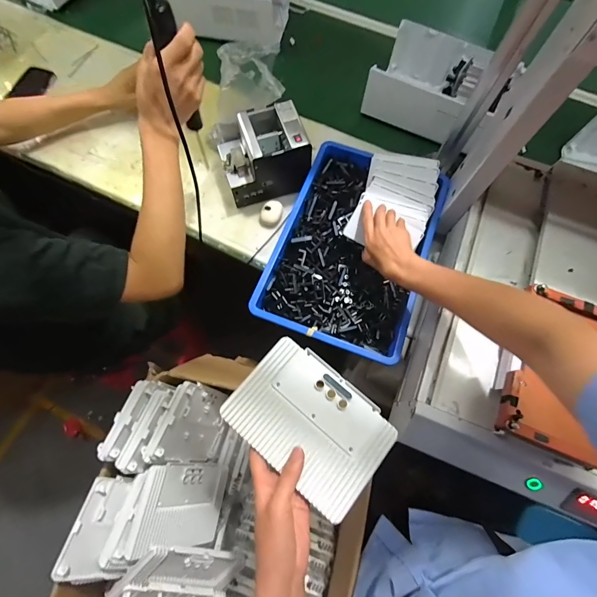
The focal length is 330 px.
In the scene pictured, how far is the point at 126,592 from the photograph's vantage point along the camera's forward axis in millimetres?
500

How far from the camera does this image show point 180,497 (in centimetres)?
57.2

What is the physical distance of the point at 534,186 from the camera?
0.628 meters

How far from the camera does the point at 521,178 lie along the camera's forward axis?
62.8 centimetres

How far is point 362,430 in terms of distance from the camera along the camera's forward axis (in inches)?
16.05

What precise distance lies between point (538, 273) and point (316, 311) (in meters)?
0.381

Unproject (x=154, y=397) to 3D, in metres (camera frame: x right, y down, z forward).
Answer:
(-0.241, 0.166, 0.550)

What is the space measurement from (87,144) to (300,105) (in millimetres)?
671

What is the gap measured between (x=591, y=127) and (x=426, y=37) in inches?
17.16

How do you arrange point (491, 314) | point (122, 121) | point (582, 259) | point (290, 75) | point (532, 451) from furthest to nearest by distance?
point (290, 75) > point (122, 121) > point (582, 259) > point (532, 451) > point (491, 314)

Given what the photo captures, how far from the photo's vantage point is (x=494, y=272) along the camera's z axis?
0.566 meters

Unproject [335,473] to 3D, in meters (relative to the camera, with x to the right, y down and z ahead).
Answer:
(0.045, 0.209, 0.393)

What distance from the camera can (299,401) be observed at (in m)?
0.417

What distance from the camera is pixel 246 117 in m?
0.668

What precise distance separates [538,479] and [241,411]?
1.432 feet

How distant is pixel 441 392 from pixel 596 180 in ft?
1.538

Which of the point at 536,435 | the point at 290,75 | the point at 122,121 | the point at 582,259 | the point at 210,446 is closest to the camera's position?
the point at 536,435

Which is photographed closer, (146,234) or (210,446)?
(146,234)

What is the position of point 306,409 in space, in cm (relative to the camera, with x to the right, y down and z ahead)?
(1.0, 14.0, 41.4)

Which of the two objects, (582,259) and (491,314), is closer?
(491,314)

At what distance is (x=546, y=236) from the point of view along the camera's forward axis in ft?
1.797

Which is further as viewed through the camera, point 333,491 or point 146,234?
point 146,234

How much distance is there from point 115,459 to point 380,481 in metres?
0.616
